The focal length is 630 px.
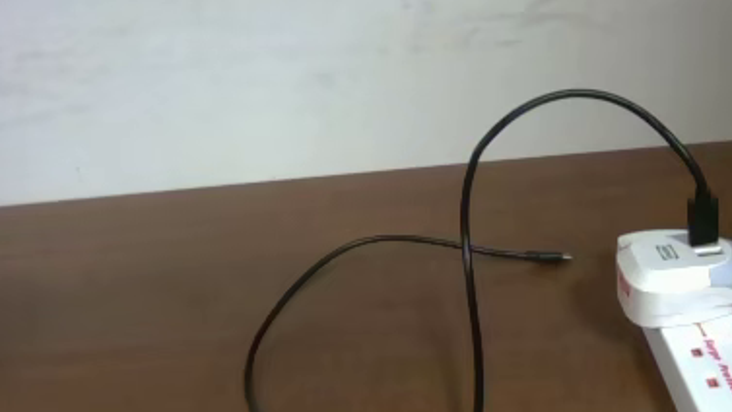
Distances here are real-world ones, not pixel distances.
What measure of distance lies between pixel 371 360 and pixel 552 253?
163mm

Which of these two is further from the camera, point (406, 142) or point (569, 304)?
point (406, 142)

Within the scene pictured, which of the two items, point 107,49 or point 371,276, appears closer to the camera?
point 371,276

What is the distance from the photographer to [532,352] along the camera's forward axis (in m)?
0.362

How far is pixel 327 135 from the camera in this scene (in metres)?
0.622

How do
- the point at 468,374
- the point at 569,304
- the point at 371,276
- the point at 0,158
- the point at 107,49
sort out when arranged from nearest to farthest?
1. the point at 468,374
2. the point at 569,304
3. the point at 371,276
4. the point at 107,49
5. the point at 0,158

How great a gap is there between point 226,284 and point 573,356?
10.27 inches

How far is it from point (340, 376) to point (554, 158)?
34.4cm

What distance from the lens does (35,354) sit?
1.436 ft

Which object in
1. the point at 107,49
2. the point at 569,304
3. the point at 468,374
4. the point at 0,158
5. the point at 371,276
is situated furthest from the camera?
the point at 0,158

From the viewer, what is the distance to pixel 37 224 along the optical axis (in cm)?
63.2

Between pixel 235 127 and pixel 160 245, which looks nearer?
pixel 160 245

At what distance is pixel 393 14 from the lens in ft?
1.867

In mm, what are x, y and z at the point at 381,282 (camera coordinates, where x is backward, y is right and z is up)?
(-452, 12, -55)

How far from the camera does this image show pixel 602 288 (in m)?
0.409

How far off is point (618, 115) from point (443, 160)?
6.86 inches

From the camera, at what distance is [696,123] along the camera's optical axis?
23.12 inches

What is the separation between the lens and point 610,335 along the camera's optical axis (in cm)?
36.5

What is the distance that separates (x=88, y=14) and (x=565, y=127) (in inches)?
17.71

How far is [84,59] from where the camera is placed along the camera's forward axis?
611 millimetres

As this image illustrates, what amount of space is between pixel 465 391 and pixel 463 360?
1.04 inches

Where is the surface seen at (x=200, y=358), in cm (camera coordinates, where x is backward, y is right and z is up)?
(-40.7, -10.3, -9.7)

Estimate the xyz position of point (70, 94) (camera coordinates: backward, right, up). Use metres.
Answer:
(-0.627, -0.276, 0.104)
